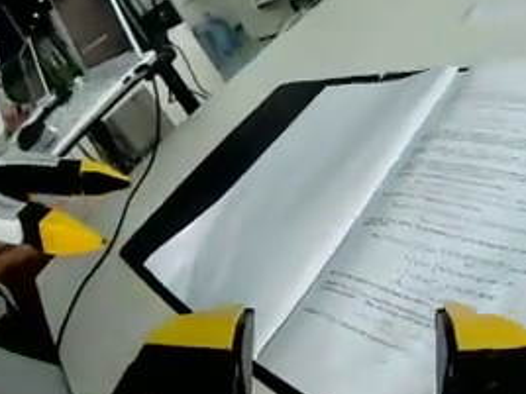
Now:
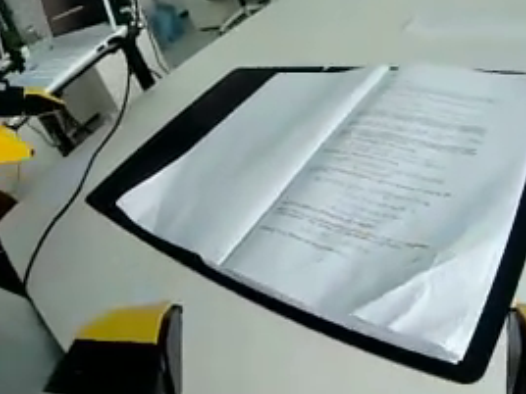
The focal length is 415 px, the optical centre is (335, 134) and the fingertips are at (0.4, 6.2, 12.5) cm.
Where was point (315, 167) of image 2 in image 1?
[372, 219]
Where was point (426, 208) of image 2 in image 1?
out of view
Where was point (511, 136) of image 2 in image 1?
out of view
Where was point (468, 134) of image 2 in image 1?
out of view
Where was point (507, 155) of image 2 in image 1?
out of view
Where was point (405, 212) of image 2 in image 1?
[497, 286]
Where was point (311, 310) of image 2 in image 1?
out of view
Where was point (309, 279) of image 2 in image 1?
[367, 390]
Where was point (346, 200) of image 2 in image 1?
[414, 270]
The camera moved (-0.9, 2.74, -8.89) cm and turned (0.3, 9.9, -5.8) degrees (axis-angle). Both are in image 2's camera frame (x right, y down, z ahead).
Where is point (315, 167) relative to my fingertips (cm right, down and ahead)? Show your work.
Same point in image 1: (372, 219)
Lens distortion: small
Without the rotation = (372, 219) rotated by (-0.3, -9.9, 5.8) degrees = (291, 221)
Disparity in y = 221 - 167 = 54 px
Pixels from centre = 221 - 134 = 87 px
Depth = (focal length * move down - pixels from centre * move ahead) / disparity = (415 * 2.74 - 87 * (-8.89)) / 54 = (1137.1 - (-773.43)) / 54 = 1910.53 / 54 = 35.4 cm
Right of the camera = (x - centre x) * depth / focal length = (315 - 335) * 35.4 / 415 = -1.7 cm
Down from the camera = (y - centre y) * depth / focal length = (167 - 134) * 35.4 / 415 = 2.8 cm
From the fingertips = (right, down, depth) - fingertips = (-1.7, 2.8, 35.4) - (0.4, 6.2, 12.5) = (-2.1, -3.4, 22.9) cm
Is that point where the fingertips would close? no
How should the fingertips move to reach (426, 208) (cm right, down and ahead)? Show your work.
Same point in image 1: out of view, so can't triangulate
Depth by eye: about 28.3 cm
Right of the camera: about 6.4 cm
Down from the camera: about 5.2 cm
From the fingertips = (right, down, depth) - fingertips = (6.4, 5.2, 28.3) - (0.4, 6.2, 12.5) = (6.0, -1.0, 15.8) cm
Is that point where the fingertips would close? no
